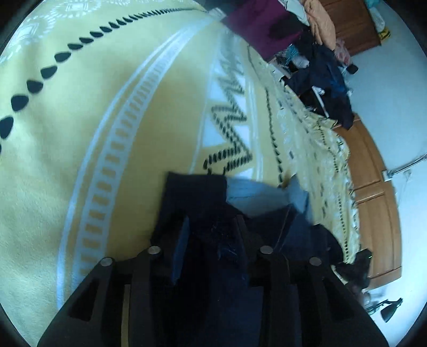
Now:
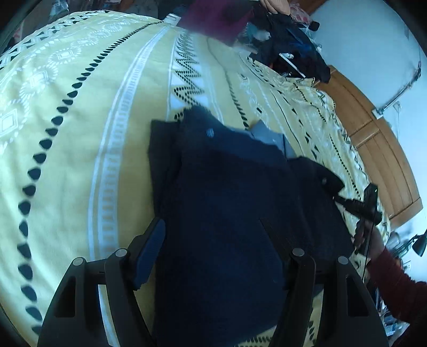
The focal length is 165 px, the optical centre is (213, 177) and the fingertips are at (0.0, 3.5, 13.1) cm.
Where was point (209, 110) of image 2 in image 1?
[250, 153]
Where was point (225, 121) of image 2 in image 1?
[265, 172]
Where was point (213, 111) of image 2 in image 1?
[254, 154]
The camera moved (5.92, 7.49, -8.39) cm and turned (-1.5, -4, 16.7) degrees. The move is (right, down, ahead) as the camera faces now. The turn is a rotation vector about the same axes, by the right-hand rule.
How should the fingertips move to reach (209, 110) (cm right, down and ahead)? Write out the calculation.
Same point in image 1: (250, 153)
Lens distortion: small
Corrected for the turn = (250, 153) rotated by (1.5, 4, -16.7) degrees = (253, 137)
Disparity in x = 253 - 209 = 44 px
Pixels from centre = 253 - 213 = 40 px
Depth = (focal length · move right - pixels from centre · move ahead) / disparity = (165 · 5.92 - 40 · (-8.39)) / 44 = (976.8 - (-335.6)) / 44 = 1312.4 / 44 = 29.8 cm
Right of the camera ≈ -0.7 cm
Down from the camera ≈ -12.8 cm
From the fingertips = (right, down, depth) - fingertips = (-0.7, -12.8, 29.8) - (0.0, 3.5, 13.1) = (-0.7, -16.3, 16.7) cm
Between the fingers? no
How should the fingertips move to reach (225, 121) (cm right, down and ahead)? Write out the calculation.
Same point in image 1: (265, 172)
Lens distortion: small
Corrected for the turn = (265, 172) rotated by (1.5, 4, -16.7) degrees = (274, 151)
Disparity in x = 274 - 225 = 49 px
Pixels from centre = 274 - 213 = 61 px
Depth = (focal length · move right - pixels from centre · move ahead) / disparity = (165 · 5.92 - 61 · (-8.39)) / 49 = (976.8 - (-511.79)) / 49 = 1488.59 / 49 = 30.4 cm
Right of the camera ≈ 2.5 cm
Down from the camera ≈ -10.9 cm
From the fingertips = (right, down, depth) - fingertips = (2.5, -10.9, 30.4) - (0.0, 3.5, 13.1) = (2.5, -14.4, 17.3) cm
Between the fingers? no
